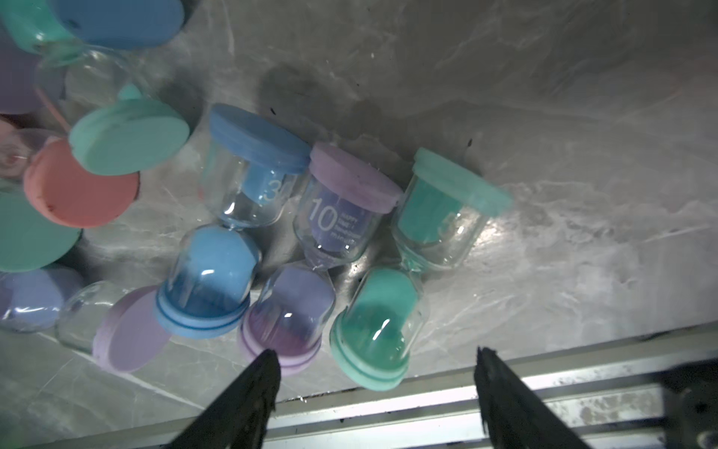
Quick one: depth of the spot at pixel (484, 265) in cm?

Somewhere near 14.0cm.

which of the spot at pixel (138, 180) and the teal hourglass at pixel (382, 311) does the camera see from farther away

The spot at pixel (138, 180) is the more distant one.

Give me the range from the camera to the spot at pixel (280, 319). Report lengths in cm.

About 12.2cm from the camera.

